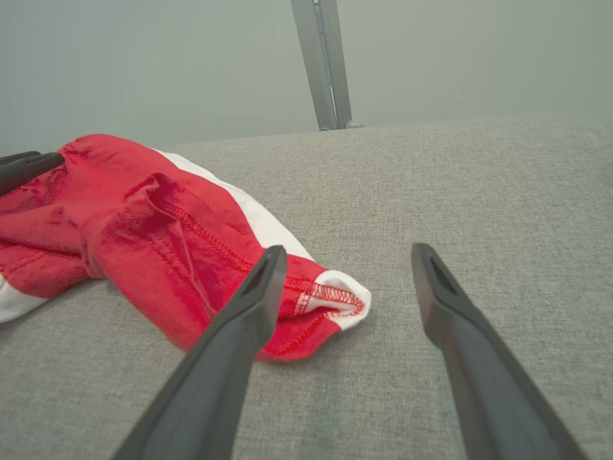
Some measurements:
How far is the spot at pixel (x=2, y=52) beyond the spot at pixel (x=454, y=156) as seen from the camera in metres? Number only.

0.413

distance from camera to the spot at pixel (x=15, y=352) in metres? Number only.

0.181

Determine whether the leg hem at (x=331, y=296) is positioned farther from the camera than the spot at pixel (x=583, y=55). True or false?

false

The spot at pixel (x=101, y=306) vs the spot at pixel (x=276, y=357): is the first one farther from the camera? True or false?

true

In this picture, how far from the camera is the spot at pixel (x=335, y=108) in metres? Number only.

0.558

Between the spot at pixel (x=276, y=357) and the leg hem at (x=331, y=296), how far is it in metres? Number only.

0.035

